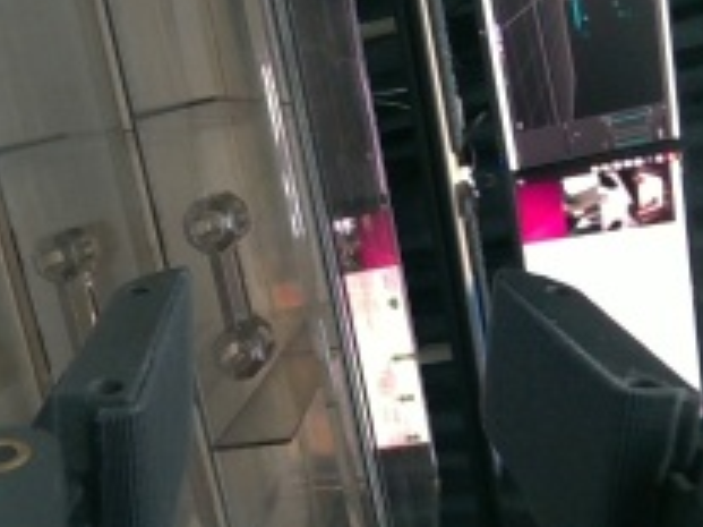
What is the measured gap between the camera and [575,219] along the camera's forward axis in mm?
1690

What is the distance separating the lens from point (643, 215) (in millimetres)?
1678

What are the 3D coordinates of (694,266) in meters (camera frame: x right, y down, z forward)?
(0.751, 0.009, 1.713)

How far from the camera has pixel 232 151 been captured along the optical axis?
136mm

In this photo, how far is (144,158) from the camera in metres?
0.139

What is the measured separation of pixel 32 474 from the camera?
2.39 inches

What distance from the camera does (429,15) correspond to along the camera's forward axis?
1354 mm

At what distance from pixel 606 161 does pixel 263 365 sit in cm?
163.1

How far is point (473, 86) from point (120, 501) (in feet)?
5.495

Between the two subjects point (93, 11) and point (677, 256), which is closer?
point (93, 11)

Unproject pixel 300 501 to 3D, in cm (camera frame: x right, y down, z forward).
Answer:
(-1.1, 5.1, 15.7)

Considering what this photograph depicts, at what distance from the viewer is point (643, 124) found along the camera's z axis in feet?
5.368

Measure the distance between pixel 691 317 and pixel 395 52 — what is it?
35.06 inches

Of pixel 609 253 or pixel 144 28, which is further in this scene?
pixel 609 253

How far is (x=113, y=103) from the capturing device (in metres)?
0.137

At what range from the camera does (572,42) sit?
5.297ft

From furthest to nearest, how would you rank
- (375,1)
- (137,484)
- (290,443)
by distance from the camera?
(375,1), (290,443), (137,484)

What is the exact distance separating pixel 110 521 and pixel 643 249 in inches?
69.14

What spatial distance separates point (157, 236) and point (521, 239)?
5.338ft

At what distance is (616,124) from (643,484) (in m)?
1.682

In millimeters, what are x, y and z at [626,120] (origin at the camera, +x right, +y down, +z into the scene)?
(577, -302, 1637)

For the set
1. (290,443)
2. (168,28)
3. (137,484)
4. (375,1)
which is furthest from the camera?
(375,1)

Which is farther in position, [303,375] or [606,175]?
[606,175]
